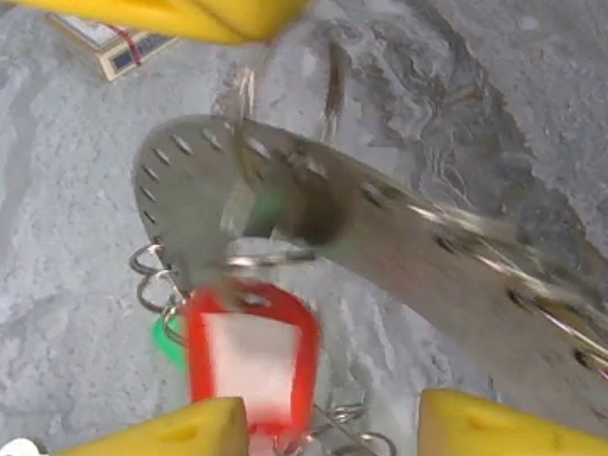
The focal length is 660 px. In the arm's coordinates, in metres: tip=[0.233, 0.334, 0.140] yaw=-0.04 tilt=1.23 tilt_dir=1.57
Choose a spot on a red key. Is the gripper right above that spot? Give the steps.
Red key: at (249, 362)
Spot straight below the gripper: below the picture
Gap right in the picture ≈ -0.017 m
Gap up in the picture ≈ 0.018 m
Picture right, in the arm's axes = (cos(yaw), sin(yaw)) = (cos(-0.04), sin(-0.04)) = (0.999, -0.040)
Picture up, in the arm's axes = (-sin(yaw), cos(yaw)) = (0.040, 0.999)
Move = gap right · picture right + gap up · picture up = -0.017 · (0.999, -0.040) + 0.018 · (0.040, 0.999) = (-0.016, 0.019) m
Target = tip + move = (0.233, 0.334) + (-0.016, 0.019) = (0.217, 0.353) m
Distance to move = √((-0.016)² + 0.019²) = 0.025 m
Lined up (within 0.02 m)? 0.025 ≥ 0.02, so no
